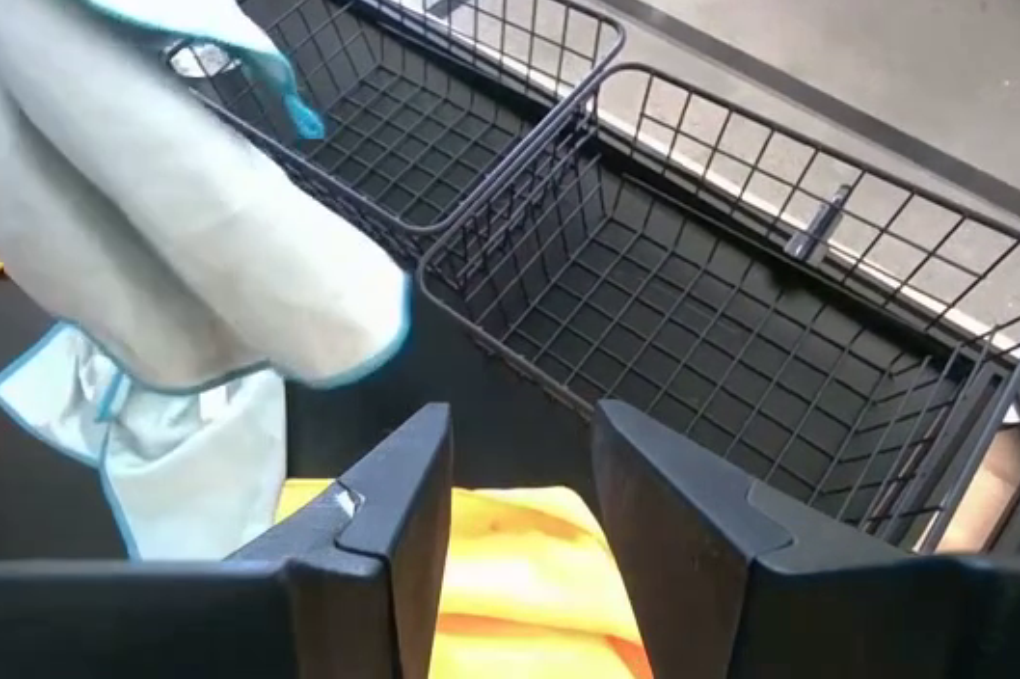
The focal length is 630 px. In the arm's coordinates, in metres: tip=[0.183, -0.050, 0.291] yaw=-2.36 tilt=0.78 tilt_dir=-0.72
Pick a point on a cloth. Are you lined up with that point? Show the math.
Cloth: pixel (535, 610)
Going straight down, the gripper lands at: (526, 557)
Gap right in the picture ≈ 0.004 m
Gap up in the picture ≈ -0.028 m
Picture right, in the arm's axes = (cos(yaw), sin(yaw)) = (cos(-2.36), sin(-2.36)) = (-0.710, -0.704)
Picture up, in the arm's axes = (-sin(yaw), cos(yaw)) = (0.704, -0.710)
Move = gap right × picture right + gap up × picture up = 0.004 × (-0.710, -0.704) + (-0.028) × (0.704, -0.710) = (-0.023, 0.017) m
Target = tip + move = (0.183, -0.050) + (-0.023, 0.017) = (0.160, -0.033) m
Distance to move = √((-0.023)² + 0.017²) = 0.029 m
Lined up (within 0.02 m)? 0.029 ≥ 0.02, so no
